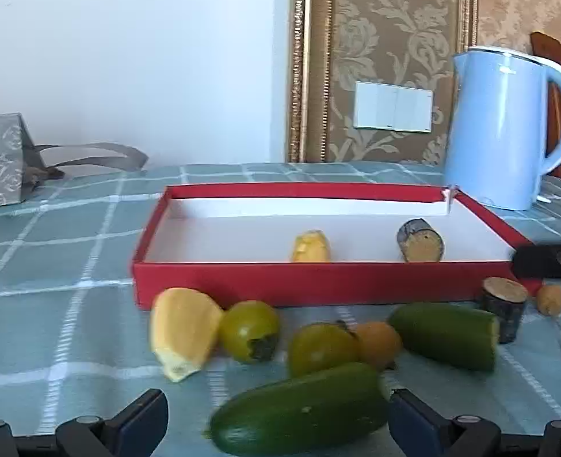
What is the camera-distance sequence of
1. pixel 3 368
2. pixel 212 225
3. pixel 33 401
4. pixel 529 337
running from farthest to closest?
pixel 212 225
pixel 529 337
pixel 3 368
pixel 33 401

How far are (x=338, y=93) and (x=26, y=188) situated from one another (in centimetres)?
55.5

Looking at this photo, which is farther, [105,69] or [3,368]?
[105,69]

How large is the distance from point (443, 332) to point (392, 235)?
192mm

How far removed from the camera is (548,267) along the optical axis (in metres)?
0.177

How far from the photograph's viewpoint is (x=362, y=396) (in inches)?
6.59

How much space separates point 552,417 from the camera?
18.6 centimetres

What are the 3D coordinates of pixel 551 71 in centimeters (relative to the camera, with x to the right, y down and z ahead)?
(39.2, -24.7, 51.3)

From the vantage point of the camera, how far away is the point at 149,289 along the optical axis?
26.5 cm

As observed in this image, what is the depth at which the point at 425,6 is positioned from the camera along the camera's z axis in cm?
76.0

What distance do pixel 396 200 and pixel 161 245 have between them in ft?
0.844

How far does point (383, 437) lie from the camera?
179mm

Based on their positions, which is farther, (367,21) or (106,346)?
(367,21)

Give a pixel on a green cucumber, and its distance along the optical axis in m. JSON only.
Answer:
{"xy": [301, 409], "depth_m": 0.161}

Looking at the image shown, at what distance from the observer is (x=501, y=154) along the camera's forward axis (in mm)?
551

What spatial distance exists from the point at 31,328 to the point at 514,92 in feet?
2.055

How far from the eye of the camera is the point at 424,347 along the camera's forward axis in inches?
9.17

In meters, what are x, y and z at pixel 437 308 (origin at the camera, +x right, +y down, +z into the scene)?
(0.092, 0.045, 0.239)
